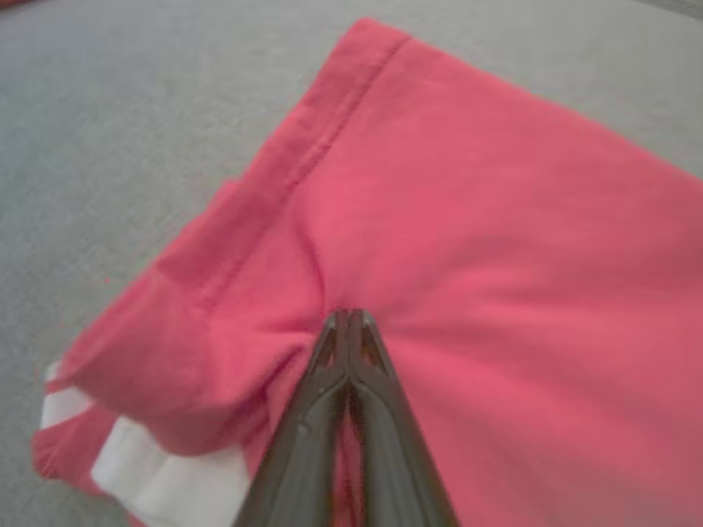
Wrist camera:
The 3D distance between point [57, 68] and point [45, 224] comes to 119 millimeters.
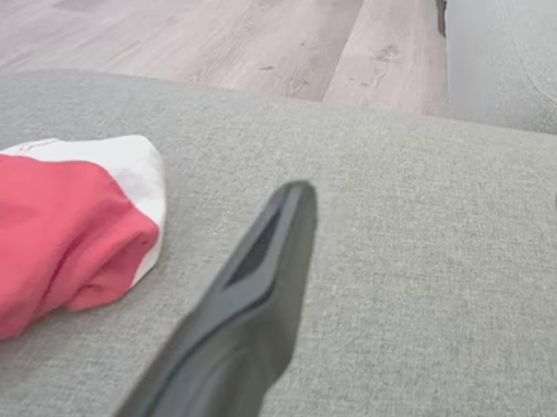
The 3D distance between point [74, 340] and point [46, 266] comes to 29 millimeters.
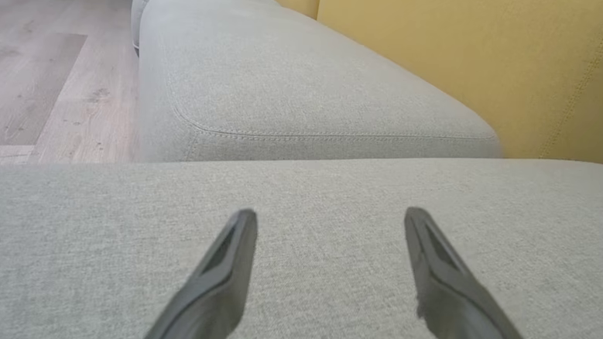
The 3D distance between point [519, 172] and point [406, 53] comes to 642 millimeters.
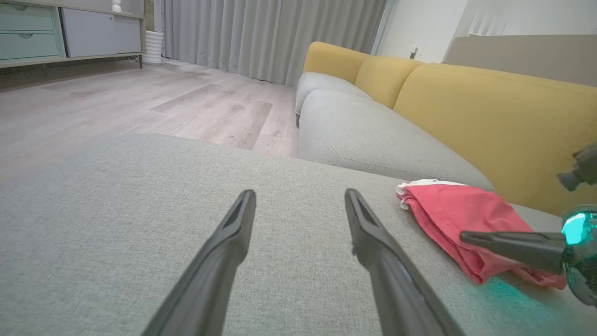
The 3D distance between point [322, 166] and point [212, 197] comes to 219 millimeters.
